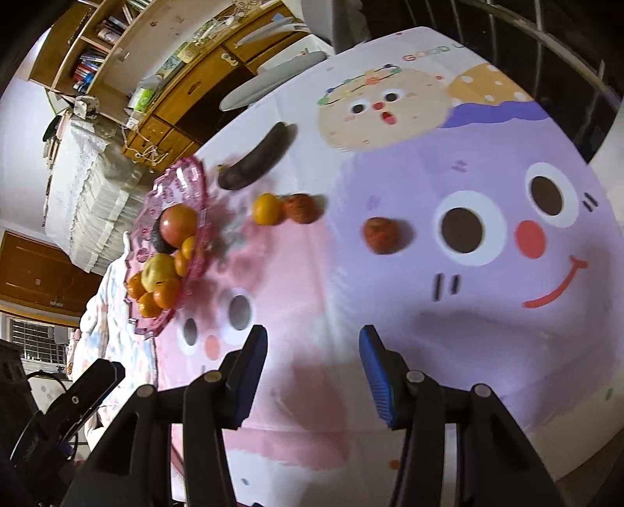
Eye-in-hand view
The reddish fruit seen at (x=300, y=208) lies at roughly 22.6 centimeters from the camera.
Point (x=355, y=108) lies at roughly 24.8 centimeters from the camera.
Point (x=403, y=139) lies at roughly 21.0 centimeters from the camera.
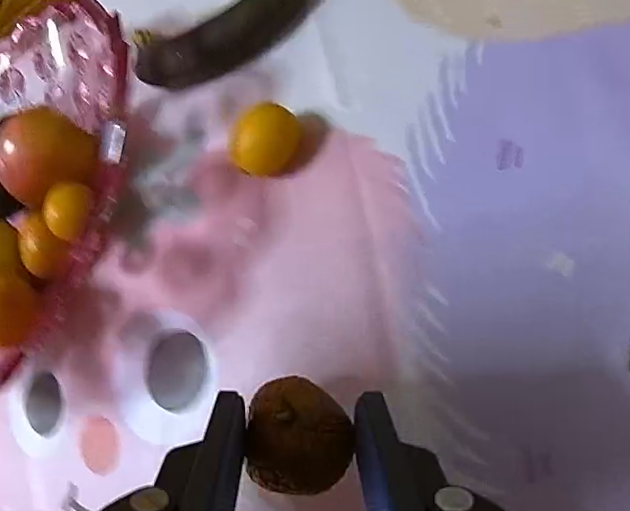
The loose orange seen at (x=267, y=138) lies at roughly 22.7 centimeters from the camera.
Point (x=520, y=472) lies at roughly 16.8 centimeters from the camera.
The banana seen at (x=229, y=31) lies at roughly 26.0 centimeters from the camera.
